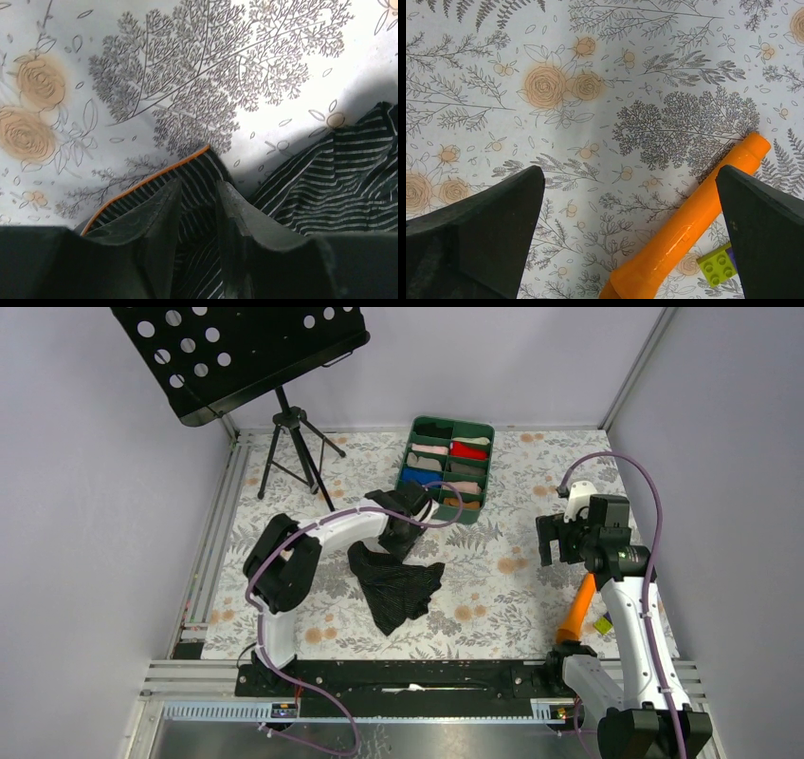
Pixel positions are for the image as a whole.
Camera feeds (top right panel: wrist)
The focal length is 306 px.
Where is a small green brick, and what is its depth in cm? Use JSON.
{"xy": [716, 265], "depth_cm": 33.0}
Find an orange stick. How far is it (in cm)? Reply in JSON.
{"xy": [682, 229], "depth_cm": 30.4}
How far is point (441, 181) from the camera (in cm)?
30.6
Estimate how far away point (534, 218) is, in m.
0.133
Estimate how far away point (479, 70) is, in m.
0.298
